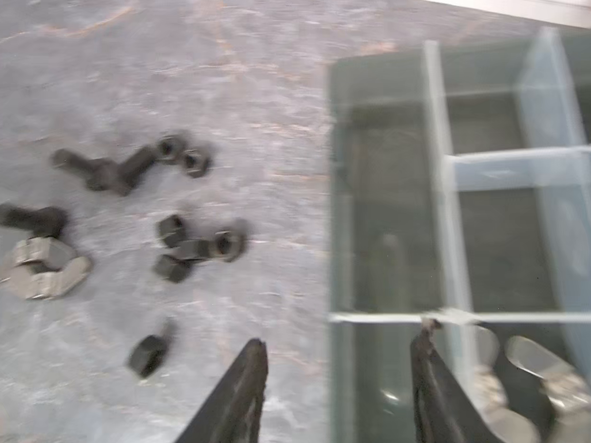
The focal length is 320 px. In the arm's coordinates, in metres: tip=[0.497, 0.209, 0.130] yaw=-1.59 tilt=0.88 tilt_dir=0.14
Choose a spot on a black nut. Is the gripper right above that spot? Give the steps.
Black nut: pixel (146, 357)
Going straight down, the gripper lands at: (364, 336)
Error right in the picture ≈ -0.135 m
Error up in the picture ≈ -0.010 m
Picture right, in the arm's axes = (cos(yaw), sin(yaw)) = (cos(-1.59), sin(-1.59)) = (-0.019, -1.000)
Picture up, in the arm's axes = (-sin(yaw), cos(yaw)) = (1.000, -0.019)
Move = error right · picture right + error up · picture up = -0.135 · (-0.019, -1.000) + (-0.010) · (1.000, -0.019) = (-0.007, 0.135) m
Target = tip + move = (0.497, 0.209) + (-0.007, 0.135) = (0.490, 0.344) m
Length of the move = √((-0.007)² + 0.135²) = 0.135 m
Lined up (within 0.02 m)? 0.135 ≥ 0.02, so no
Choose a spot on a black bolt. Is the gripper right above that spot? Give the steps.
Black bolt: pixel (44, 222)
Going straight down, the gripper lands at: (364, 336)
Error right in the picture ≈ -0.244 m
Error up in the picture ≈ 0.075 m
Picture right, in the arm's axes = (cos(yaw), sin(yaw)) = (cos(-1.59), sin(-1.59)) = (-0.019, -1.000)
Picture up, in the arm's axes = (-sin(yaw), cos(yaw)) = (1.000, -0.019)
Move = error right · picture right + error up · picture up = -0.244 · (-0.019, -1.000) + 0.075 · (1.000, -0.019) = (0.080, 0.243) m
Target = tip + move = (0.497, 0.209) + (0.080, 0.243) = (0.577, 0.452) m
Length of the move = √(0.080² + 0.243²) = 0.256 m
Lined up (within 0.02 m)? 0.256 ≥ 0.02, so no
